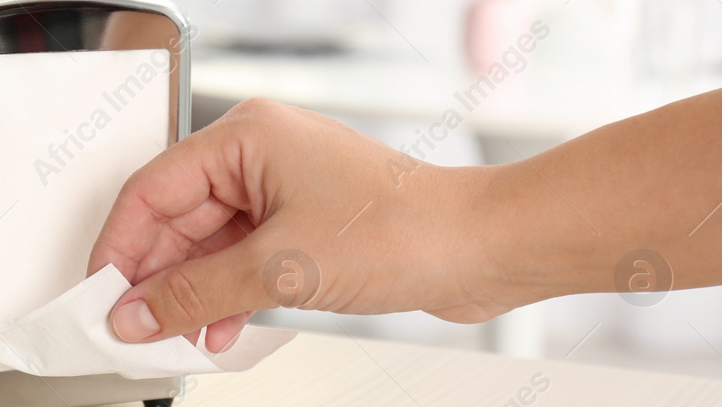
### Estimate the camera's range to the paper tissue being pulled @ column 64, row 217. (Unit: cm) Return JSON.
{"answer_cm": 58.8}

### how far is the white paper napkin @ column 97, row 344 from the paper tissue being pulled @ column 64, row 217 in real life
(Unit: cm) Return JSON.
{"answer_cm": 4.5}

